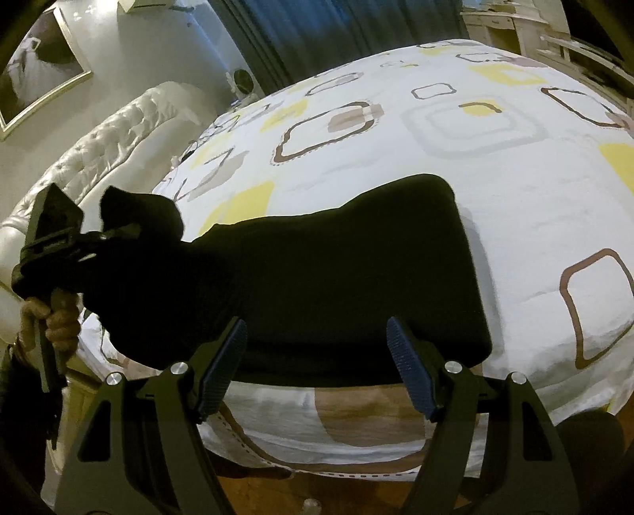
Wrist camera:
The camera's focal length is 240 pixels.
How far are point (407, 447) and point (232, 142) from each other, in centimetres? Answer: 101.2 centimetres
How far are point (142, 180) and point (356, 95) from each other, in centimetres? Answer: 106.0 centimetres
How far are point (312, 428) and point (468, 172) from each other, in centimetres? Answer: 33.6 centimetres
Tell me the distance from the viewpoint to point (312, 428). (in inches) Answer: 7.3 inches
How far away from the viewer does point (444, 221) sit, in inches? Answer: 6.7 inches
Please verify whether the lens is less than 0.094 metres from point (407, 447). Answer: No
